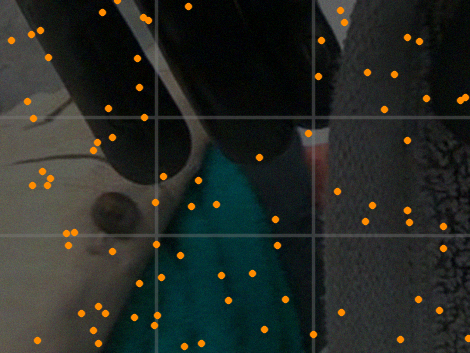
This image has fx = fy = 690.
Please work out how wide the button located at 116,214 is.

approx. 1.5 centimeters

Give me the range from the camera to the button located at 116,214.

approx. 22.5 centimeters

